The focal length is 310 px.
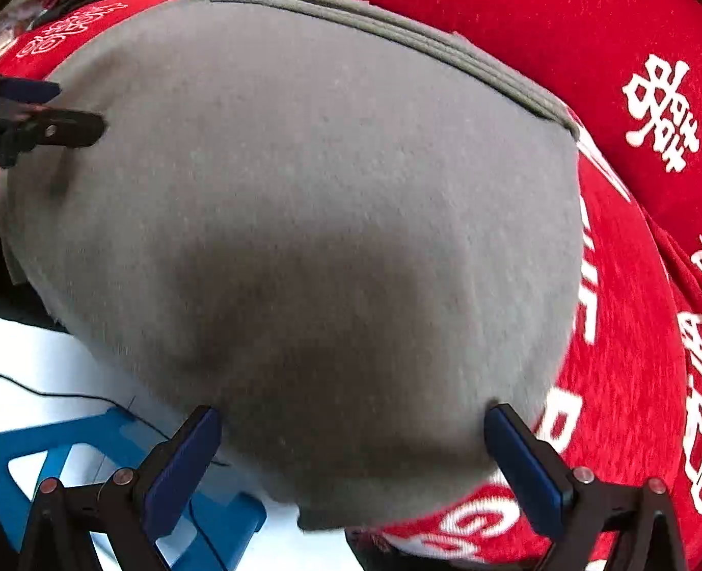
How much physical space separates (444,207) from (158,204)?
0.385 feet

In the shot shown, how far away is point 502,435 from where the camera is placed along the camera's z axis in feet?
0.286

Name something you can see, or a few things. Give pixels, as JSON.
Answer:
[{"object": "pale floor", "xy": [19, 358]}, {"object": "blue stool", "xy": [120, 461]}, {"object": "thin black cable", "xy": [64, 395]}]

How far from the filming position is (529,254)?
123mm

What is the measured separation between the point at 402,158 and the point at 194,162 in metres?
0.089

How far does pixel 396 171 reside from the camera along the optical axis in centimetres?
12.3

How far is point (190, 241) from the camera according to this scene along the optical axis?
0.110 meters

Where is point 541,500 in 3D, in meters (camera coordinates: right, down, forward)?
(0.052, 0.056, 0.059)

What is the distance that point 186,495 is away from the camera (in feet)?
0.229

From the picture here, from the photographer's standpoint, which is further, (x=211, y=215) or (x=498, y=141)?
(x=498, y=141)

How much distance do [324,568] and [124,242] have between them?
656 millimetres

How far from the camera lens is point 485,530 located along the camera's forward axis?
3.55 inches

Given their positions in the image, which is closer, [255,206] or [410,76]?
[255,206]

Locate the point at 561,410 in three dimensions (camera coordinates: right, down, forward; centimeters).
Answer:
(8.9, 5.0, 10.3)

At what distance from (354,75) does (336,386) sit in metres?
0.156

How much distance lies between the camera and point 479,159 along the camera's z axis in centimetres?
13.7

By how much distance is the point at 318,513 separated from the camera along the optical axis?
0.306 ft
